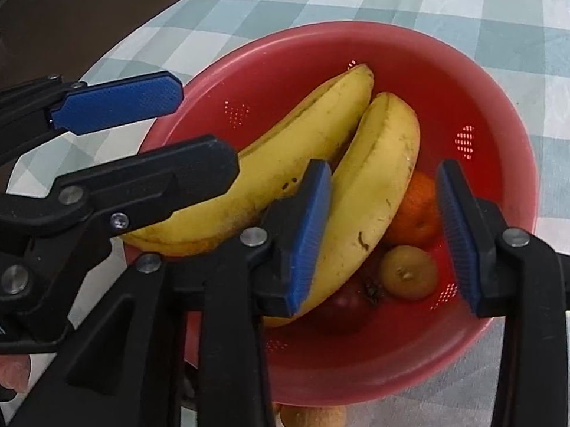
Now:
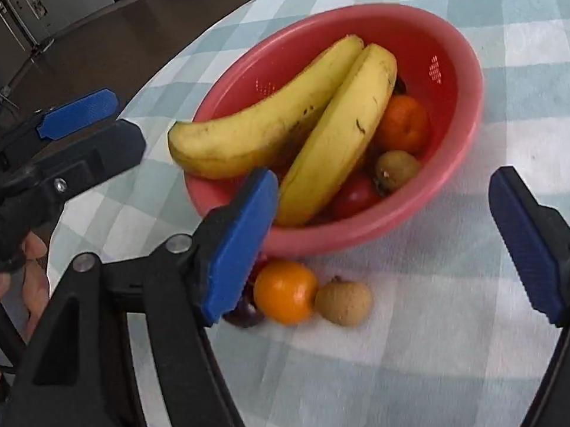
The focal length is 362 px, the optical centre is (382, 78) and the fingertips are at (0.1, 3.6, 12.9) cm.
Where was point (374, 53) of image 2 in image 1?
[393, 118]
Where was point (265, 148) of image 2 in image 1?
[225, 234]
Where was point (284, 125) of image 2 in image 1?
[254, 205]
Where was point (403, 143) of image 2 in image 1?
[413, 238]
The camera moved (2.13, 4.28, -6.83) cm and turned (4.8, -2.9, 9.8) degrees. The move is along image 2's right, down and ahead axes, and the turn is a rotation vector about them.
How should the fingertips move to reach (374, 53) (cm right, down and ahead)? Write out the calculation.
Match in image 1: (393, 118)
Lens distortion: small
With the camera's turn undone = (393, 118) rotated by (-4.8, 2.9, -9.8) degrees = (421, 145)
Parallax in y = 145 - 53 = 92 px
Pixels from centre = 145 - 78 = 67 px
Depth = (focal length · move down - pixels from centre · move ahead) / parallax = (362 · 4.28 - 67 · (-6.83)) / 92 = (1549.36 - (-457.61)) / 92 = 2006.97 / 92 = 21.8 cm
Right of the camera = (x - centre x) · depth / focal length = (374 - 382) · 21.8 / 362 = -0.5 cm
Down from the camera = (y - centre y) · depth / focal length = (53 - 78) · 21.8 / 362 = -1.5 cm
From the fingertips = (right, down, depth) - fingertips = (-0.5, -1.5, 21.8) - (0.1, 3.6, 12.9) = (-0.6, -5.1, 8.9) cm
Between the fingers? no
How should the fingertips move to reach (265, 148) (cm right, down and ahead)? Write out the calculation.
Match in image 1: (225, 234)
Lens distortion: too large to triangulate
Estimated depth ≈ 19.1 cm
Right of the camera ≈ -6.5 cm
Down from the camera ≈ 3.9 cm
From the fingertips = (right, down, depth) - fingertips = (-6.5, 3.9, 19.1) - (0.1, 3.6, 12.9) = (-6.6, 0.3, 6.2) cm
Between the fingers? no
